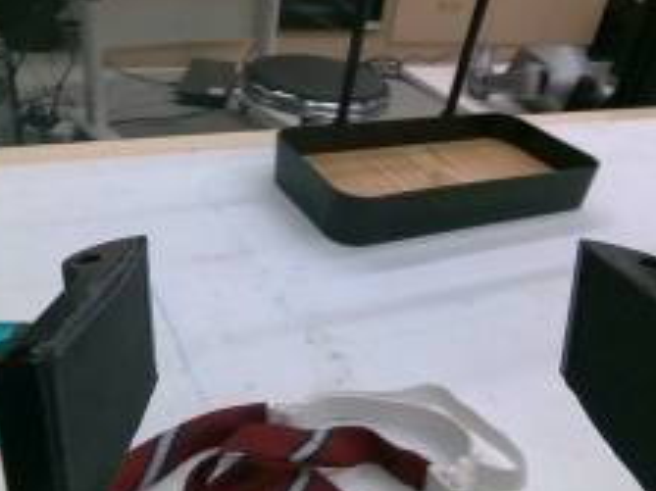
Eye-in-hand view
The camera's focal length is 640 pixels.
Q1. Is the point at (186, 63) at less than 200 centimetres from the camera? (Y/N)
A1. N.

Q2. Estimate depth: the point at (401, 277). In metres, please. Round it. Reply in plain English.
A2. The camera sees the point at (401, 277) at a depth of 0.33 metres.

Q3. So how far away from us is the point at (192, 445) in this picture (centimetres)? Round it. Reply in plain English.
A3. In camera coordinates, the point at (192, 445) has a depth of 21 centimetres.

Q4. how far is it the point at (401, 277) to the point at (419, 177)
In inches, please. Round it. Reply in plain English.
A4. Taking depth into account, the point at (401, 277) and the point at (419, 177) are 4 inches apart.

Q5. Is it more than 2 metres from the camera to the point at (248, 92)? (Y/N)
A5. N.

